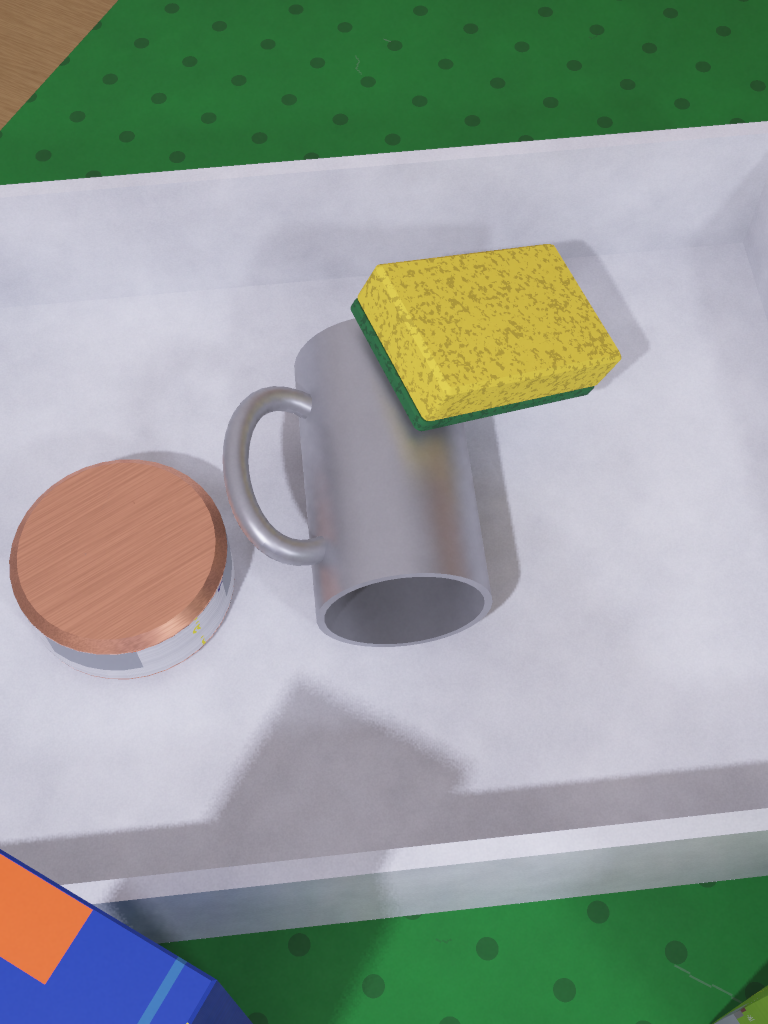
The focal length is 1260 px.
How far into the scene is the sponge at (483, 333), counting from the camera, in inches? 18.9
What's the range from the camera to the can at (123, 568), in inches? 19.2
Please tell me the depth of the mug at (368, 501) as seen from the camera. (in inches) 18.3
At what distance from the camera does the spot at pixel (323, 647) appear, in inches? 20.0
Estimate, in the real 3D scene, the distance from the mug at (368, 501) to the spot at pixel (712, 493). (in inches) 6.5
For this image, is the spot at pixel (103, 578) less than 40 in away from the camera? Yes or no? yes
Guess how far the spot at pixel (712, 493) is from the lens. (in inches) 21.3
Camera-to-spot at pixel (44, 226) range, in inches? 21.5
